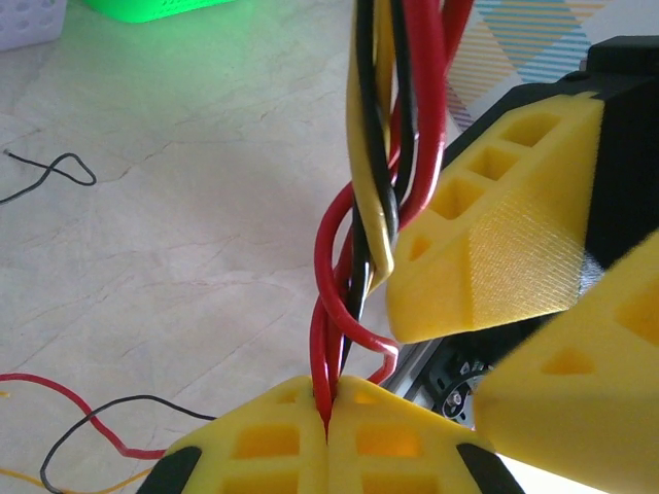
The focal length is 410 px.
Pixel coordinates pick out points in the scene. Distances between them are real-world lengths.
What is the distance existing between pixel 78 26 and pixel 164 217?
6.13 inches

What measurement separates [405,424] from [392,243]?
0.105 feet

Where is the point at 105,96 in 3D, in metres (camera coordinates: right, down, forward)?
(-0.155, -0.108, 0.284)

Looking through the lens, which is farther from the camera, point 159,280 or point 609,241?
point 159,280

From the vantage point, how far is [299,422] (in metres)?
0.07

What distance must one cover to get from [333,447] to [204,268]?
0.774 ft

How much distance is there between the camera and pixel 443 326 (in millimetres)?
89

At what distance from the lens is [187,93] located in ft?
1.07

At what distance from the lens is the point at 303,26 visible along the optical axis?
44.5cm

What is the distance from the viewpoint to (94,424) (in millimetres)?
216

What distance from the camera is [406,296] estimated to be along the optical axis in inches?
3.17

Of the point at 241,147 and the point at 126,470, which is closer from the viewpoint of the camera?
the point at 126,470

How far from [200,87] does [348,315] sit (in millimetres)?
317

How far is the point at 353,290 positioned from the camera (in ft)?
0.24

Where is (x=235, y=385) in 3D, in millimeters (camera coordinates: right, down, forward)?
(-58, 91, 267)

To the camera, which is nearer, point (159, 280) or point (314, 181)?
point (159, 280)

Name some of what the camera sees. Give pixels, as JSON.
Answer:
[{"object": "cables", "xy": [397, 125]}]

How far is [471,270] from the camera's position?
0.09m
